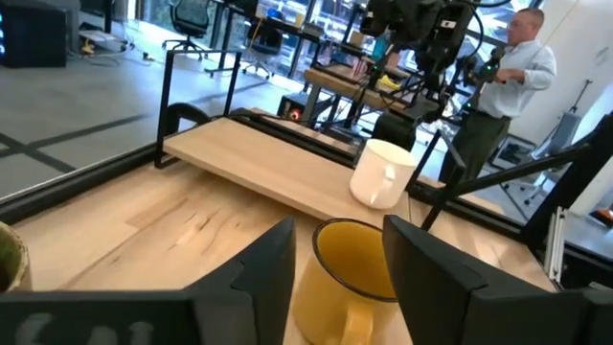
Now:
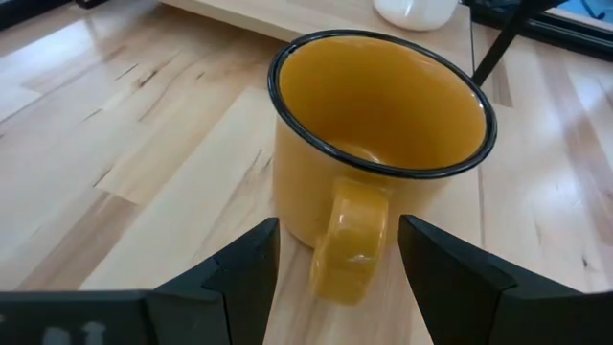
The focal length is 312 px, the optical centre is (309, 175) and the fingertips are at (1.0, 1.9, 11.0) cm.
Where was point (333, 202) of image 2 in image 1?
[346, 316]
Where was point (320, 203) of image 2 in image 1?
[332, 317]
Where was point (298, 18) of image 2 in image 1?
[301, 193]
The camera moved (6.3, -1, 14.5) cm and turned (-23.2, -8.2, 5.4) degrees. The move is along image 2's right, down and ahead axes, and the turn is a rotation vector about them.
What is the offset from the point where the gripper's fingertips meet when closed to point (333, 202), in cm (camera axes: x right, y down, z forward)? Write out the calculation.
Same point in image 1: (346, 316)
Lens distortion: small
Corrected for the turn = (346, 316) rotated by (23.2, 8.2, -5.4) degrees = (394, 177)
Parallax in x = 394 − 333 = 61 px
Pixels from centre = 394 − 309 = 85 px
Depth = (focal length × move right − pixels from centre × move ahead) ÷ parallax = (312 × 6.3 − 85 × 14.5) ÷ 61 = (1965.6 − 1232.5) ÷ 61 = 733.1 ÷ 61 = 12.0 cm
Right of the camera = (x − centre x) × depth ÷ focal length = (333 − 309) × 12.0 ÷ 312 = 0.9 cm
Down from the camera = (y − centre y) × depth ÷ focal length = (202 − 175) × 12.0 ÷ 312 = 1.0 cm
From the fingertips = (right, down, depth) − fingertips = (0.9, 1.0, 12.0) − (1.0, 1.9, 11.0) = (-0.1, -0.9, 1.0) cm
Between the fingers? maybe
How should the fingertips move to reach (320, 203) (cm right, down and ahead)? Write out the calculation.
Same point in image 1: (332, 317)
Lens distortion: small
Corrected for the turn = (332, 317) rotated by (23.2, 8.2, -5.4) degrees = (381, 179)
Parallax in x = 381 − 320 = 61 px
Pixels from centre = 381 − 309 = 72 px
Depth = (focal length × move right − pixels from centre × move ahead) ÷ parallax = (312 × 6.3 − 72 × 14.5) ÷ 61 = (1965.6 − 1044) ÷ 61 = 921.6 ÷ 61 = 15.1 cm
Right of the camera = (x − centre x) × depth ÷ focal length = (320 − 309) × 15.1 ÷ 312 = 0.5 cm
Down from the camera = (y − centre y) × depth ÷ focal length = (203 − 175) × 15.1 ÷ 312 = 1.4 cm
From the fingertips = (right, down, depth) − fingertips = (0.5, 1.4, 15.1) − (1.0, 1.9, 11.0) = (-0.5, -0.5, 4.1) cm
Between the fingers? no
